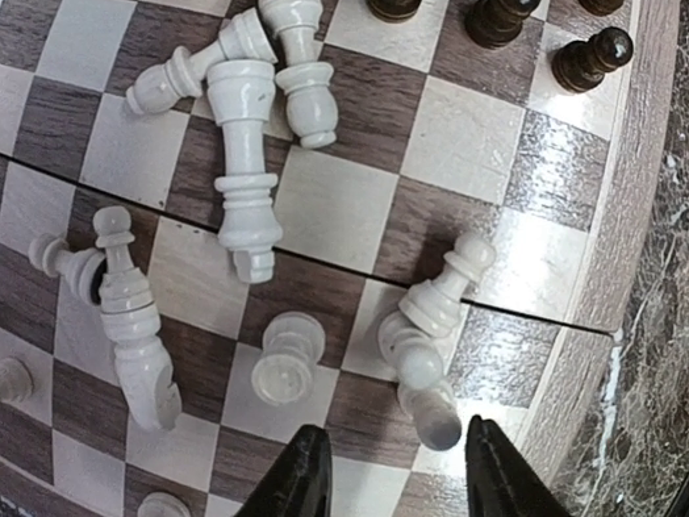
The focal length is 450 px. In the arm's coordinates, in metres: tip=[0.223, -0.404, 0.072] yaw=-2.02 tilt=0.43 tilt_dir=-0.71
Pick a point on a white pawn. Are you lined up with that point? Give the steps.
White pawn: pixel (430, 303)
Spot straight below the gripper: (385, 389)
Offset right in the image ≈ 0.010 m
Offset up in the image ≈ 0.029 m
Image right, in the arm's axes = (cos(yaw), sin(yaw)) = (cos(-2.02), sin(-2.02)) = (-0.434, -0.901)
Image up, in the arm's axes = (-sin(yaw), cos(yaw)) = (0.901, -0.434)
Move = offset right × image right + offset up × image up = 0.010 × (-0.434, -0.901) + 0.029 × (0.901, -0.434) = (0.022, -0.022) m
New position = tip + move = (0.223, -0.404) + (0.022, -0.022) = (0.245, -0.426) m
Distance to move = √(0.022² + (-0.022)²) = 0.031 m
Lined up (within 0.02 m)? 0.031 ≥ 0.02, so no
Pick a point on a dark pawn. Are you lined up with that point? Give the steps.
Dark pawn: pixel (581, 63)
Spot straight below the gripper: (385, 389)
Offset right in the image ≈ 0.056 m
Offset up in the image ≈ 0.093 m
Image right, in the arm's axes = (cos(yaw), sin(yaw)) = (cos(-2.02), sin(-2.02)) = (-0.434, -0.901)
Image up, in the arm's axes = (-sin(yaw), cos(yaw)) = (0.901, -0.434)
Move = offset right × image right + offset up × image up = 0.056 × (-0.434, -0.901) + 0.093 × (0.901, -0.434) = (0.059, -0.091) m
New position = tip + move = (0.223, -0.404) + (0.059, -0.091) = (0.282, -0.495) m
Distance to move = √(0.059² + (-0.091)²) = 0.108 m
Lined up (within 0.02 m)? 0.108 ≥ 0.02, so no
